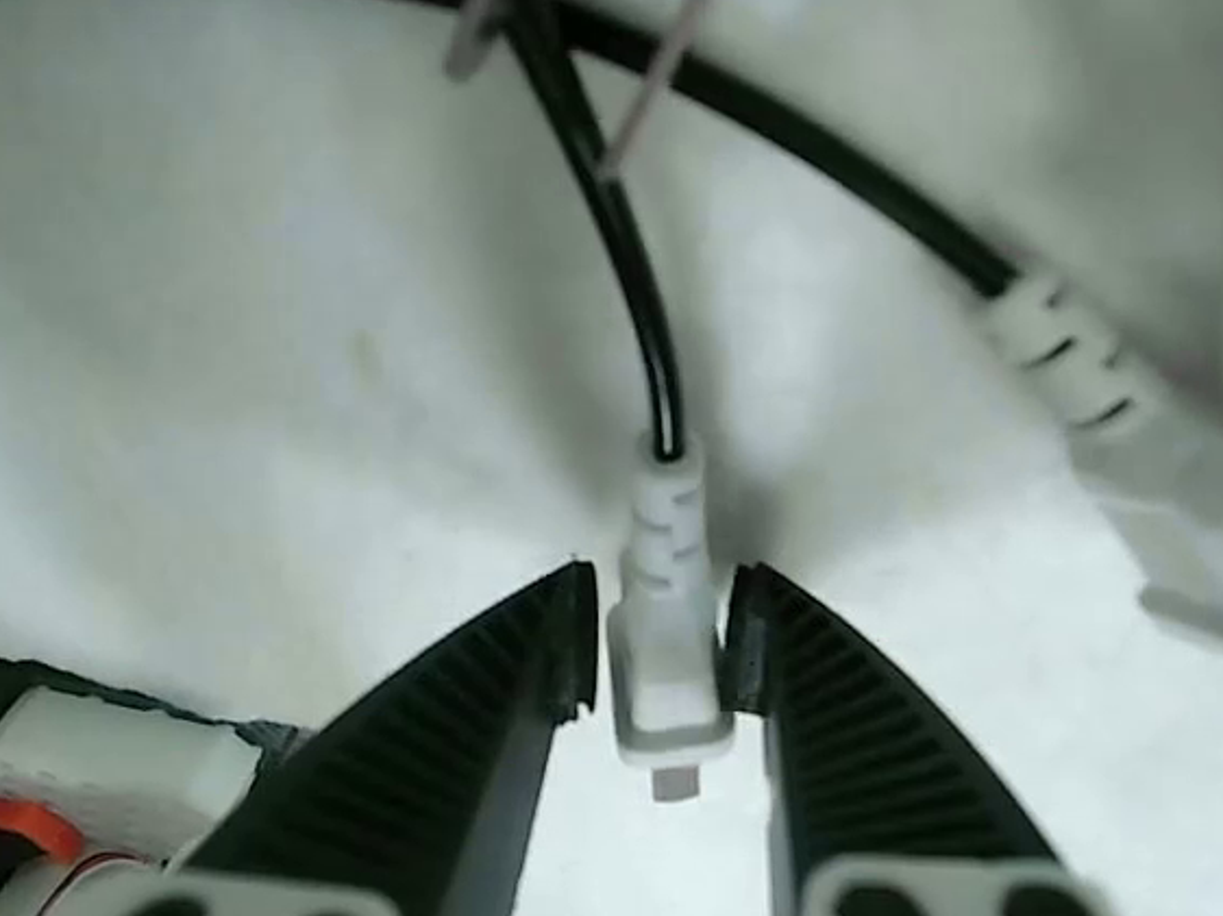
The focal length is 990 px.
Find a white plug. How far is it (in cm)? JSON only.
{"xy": [673, 727], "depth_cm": 12.1}
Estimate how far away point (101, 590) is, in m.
0.170
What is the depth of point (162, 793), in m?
0.185
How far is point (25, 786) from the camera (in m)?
0.194
